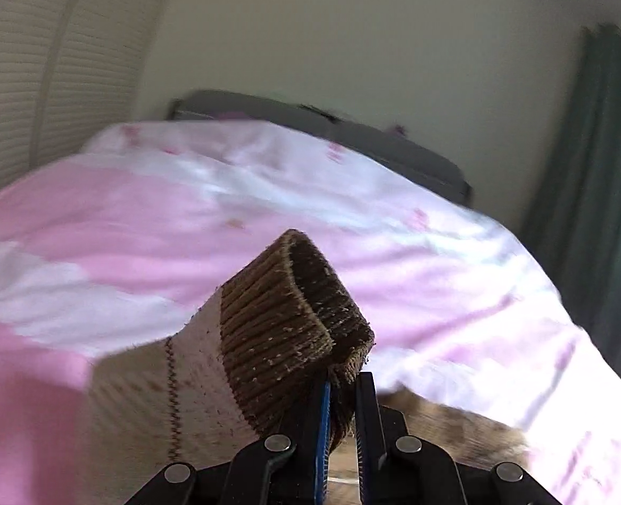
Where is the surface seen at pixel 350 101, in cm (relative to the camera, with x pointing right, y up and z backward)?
(23.6, 97.5, -193.8)

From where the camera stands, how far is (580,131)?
155.3 cm

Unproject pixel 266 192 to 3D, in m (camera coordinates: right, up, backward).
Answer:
(-0.087, 0.118, -0.630)

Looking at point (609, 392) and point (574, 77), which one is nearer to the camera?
point (609, 392)

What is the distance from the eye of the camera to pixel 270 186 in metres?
0.65

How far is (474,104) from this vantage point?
1.93m

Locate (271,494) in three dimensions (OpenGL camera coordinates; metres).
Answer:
(-0.010, -0.050, -0.056)

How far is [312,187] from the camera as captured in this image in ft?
2.19

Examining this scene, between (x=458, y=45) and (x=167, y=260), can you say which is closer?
(x=167, y=260)

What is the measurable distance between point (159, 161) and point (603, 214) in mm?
2156

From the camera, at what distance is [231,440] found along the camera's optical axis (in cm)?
10.9

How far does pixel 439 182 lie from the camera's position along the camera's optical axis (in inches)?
73.24

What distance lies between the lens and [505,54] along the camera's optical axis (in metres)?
1.77

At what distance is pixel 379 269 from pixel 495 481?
46.8 cm

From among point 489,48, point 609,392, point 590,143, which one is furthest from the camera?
point 489,48

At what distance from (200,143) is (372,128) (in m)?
1.41

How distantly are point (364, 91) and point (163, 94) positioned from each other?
51.74 inches

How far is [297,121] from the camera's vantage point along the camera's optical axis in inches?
67.79

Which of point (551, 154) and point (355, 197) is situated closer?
point (355, 197)

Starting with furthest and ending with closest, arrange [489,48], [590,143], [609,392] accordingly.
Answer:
[489,48] → [590,143] → [609,392]

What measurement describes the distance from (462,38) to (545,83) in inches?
30.47

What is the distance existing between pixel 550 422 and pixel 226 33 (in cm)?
237.5

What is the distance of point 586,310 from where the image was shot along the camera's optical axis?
133.0 centimetres
